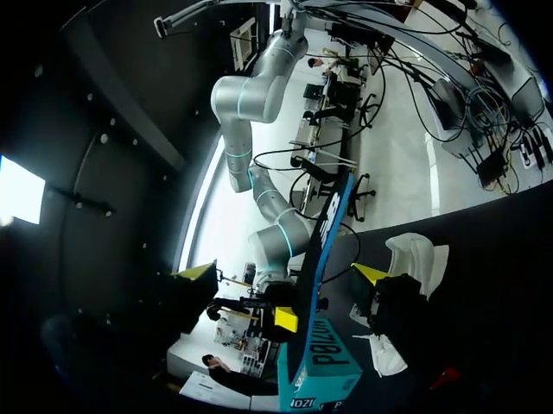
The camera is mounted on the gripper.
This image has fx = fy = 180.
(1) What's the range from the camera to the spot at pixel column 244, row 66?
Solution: 332.4 centimeters.
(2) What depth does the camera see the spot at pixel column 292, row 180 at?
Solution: 348.6 centimeters.
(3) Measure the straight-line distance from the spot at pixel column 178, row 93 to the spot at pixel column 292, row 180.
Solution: 285.6 centimeters.
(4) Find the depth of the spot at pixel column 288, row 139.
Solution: 368.8 centimeters.
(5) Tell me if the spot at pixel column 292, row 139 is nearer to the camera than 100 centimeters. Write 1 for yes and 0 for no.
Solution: 0
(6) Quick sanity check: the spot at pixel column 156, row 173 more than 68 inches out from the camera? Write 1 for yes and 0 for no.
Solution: 1
